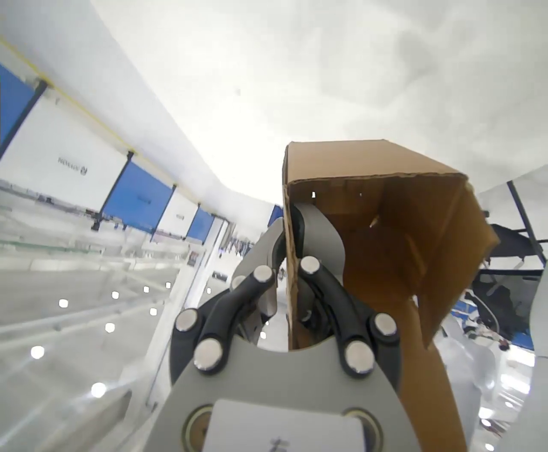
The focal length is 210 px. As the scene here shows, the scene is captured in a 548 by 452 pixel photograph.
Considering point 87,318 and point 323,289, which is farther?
point 87,318

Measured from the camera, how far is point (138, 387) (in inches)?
146.97

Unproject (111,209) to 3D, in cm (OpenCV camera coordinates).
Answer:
(-279.4, -9.1, 323.0)

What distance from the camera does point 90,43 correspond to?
127.6 centimetres

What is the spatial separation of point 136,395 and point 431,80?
5872 mm

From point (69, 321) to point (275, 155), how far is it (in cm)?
484.4

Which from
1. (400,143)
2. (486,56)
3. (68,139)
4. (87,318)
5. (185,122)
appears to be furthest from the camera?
(87,318)

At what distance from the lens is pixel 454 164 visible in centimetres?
29.0

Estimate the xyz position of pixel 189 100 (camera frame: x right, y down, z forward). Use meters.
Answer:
(-0.166, -0.210, 0.365)

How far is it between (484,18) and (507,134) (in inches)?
5.60

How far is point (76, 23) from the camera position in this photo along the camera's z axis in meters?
1.13

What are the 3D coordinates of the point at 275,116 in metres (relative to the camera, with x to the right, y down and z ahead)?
(-0.007, -0.161, 0.330)

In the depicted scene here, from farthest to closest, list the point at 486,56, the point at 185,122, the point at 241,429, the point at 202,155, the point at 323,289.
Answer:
the point at 202,155 > the point at 185,122 > the point at 486,56 > the point at 323,289 > the point at 241,429

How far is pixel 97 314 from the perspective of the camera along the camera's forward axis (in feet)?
11.83

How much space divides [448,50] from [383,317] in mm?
230

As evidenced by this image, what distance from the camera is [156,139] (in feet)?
8.36

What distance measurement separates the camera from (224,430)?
4.2 cm

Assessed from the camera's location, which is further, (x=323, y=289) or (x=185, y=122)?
(x=185, y=122)

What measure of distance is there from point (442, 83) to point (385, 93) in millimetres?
54

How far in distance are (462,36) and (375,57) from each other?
0.230 ft

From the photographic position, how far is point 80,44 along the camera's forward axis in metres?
1.31

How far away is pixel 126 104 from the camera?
1.94 m

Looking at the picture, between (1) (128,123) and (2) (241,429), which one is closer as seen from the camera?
(2) (241,429)
